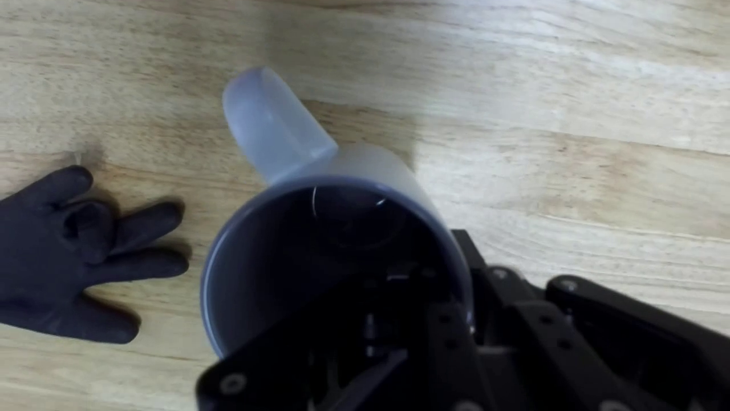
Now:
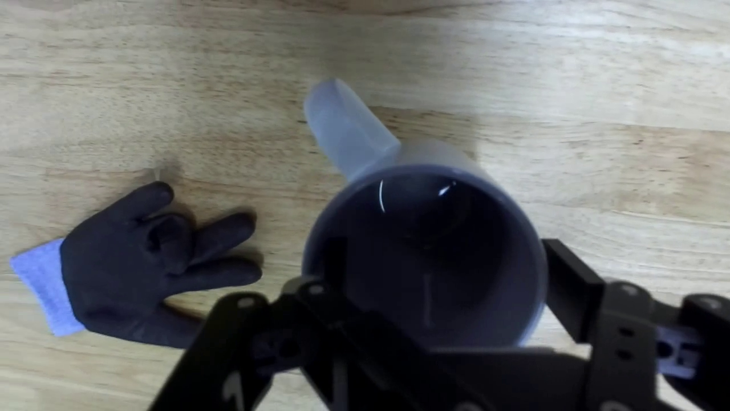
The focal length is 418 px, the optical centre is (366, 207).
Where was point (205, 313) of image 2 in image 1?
[129, 305]
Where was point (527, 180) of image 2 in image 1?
[458, 181]
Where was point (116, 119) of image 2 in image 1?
[32, 96]
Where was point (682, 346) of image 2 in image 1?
on the gripper
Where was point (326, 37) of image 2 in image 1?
[261, 26]
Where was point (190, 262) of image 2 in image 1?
[110, 252]
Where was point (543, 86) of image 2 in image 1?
[475, 89]
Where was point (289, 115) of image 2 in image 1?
[221, 103]
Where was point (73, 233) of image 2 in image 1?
out of view
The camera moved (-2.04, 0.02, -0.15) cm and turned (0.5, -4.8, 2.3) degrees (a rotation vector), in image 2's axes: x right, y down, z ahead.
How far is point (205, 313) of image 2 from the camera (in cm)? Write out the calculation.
Match in image 1: (129, 305)
Lens distortion: small
Corrected for the turn = (129, 305) rotated by (-0.5, 4.8, -2.3) degrees = (177, 313)
Shift in x = 177 - 205 = -28 px
Pixels from centre = 177 - 366 = -189 px
Depth = (focal length * move right - pixels from centre * move ahead) / shift = (418 * (-2.04) - (-189) * (-0.15)) / (-28) = (-852.72 - 28.35) / (-28) = -881.07 / (-28) = 31.5 cm
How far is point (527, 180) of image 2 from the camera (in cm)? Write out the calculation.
Match in image 1: (458, 181)
Lens distortion: small
Corrected for the turn = (458, 181) rotated by (-0.5, 4.8, -2.3) degrees = (494, 180)
Shift in x = 494 - 527 = -33 px
Pixels from centre = 494 - 366 = 128 px
Depth = (focal length * move right - pixels from centre * move ahead) / shift = (418 * (-2.04) - 128 * (-0.15)) / (-33) = (-852.72 - (-19.2)) / (-33) = -833.52 / (-33) = 25.3 cm
